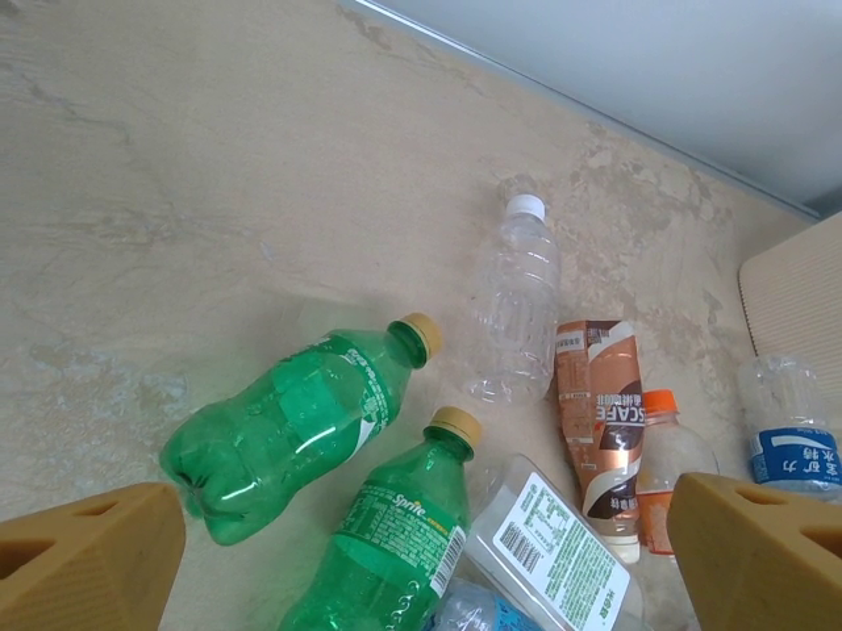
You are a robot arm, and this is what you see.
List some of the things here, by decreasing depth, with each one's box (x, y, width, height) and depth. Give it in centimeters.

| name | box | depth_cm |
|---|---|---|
| beige ribbed box | [739, 213, 103, 212] | 53.0 |
| blue-labeled water bottle | [738, 355, 104, 145] | 44.1 |
| clear plastic bottle | [637, 389, 81, 167] | 37.3 |
| clear plastic container | [637, 390, 81, 238] | 37.3 |
| clear plastic bottle | [460, 195, 100, 209] | 31.2 |
| clear plastic container | [466, 455, 181, 176] | 29.1 |
| green plastic bottle | [280, 408, 202, 223] | 23.1 |
| green plastic bottle | [159, 313, 282, 233] | 22.0 |

